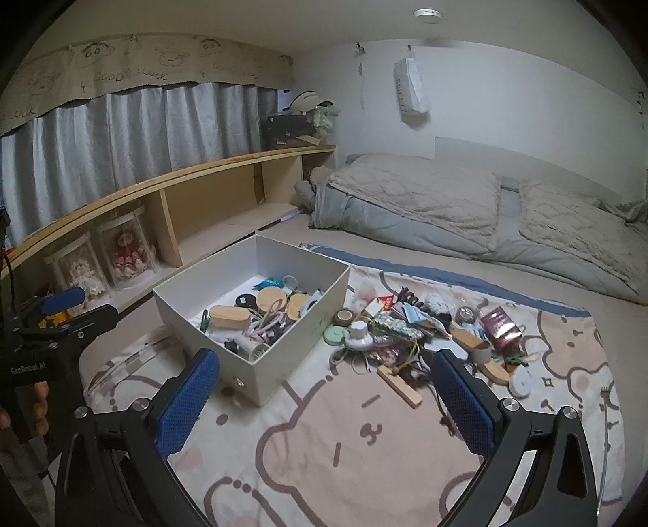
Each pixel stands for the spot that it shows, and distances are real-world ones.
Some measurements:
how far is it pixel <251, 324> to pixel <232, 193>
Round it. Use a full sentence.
The distance of pixel <251, 324> from pixel <232, 193> is about 83 cm.
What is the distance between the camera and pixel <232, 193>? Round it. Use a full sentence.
Relative to the camera, pixel <232, 193> sits at a depth of 108 cm.
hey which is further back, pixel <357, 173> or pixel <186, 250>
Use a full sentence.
Comparing pixel <357, 173> with pixel <186, 250>, the object at greater depth is pixel <357, 173>.
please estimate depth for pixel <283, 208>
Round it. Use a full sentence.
The distance from the camera to pixel <283, 208> is 115 cm.
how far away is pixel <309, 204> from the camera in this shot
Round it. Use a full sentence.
By my estimate, pixel <309, 204> is 108 cm from the camera.
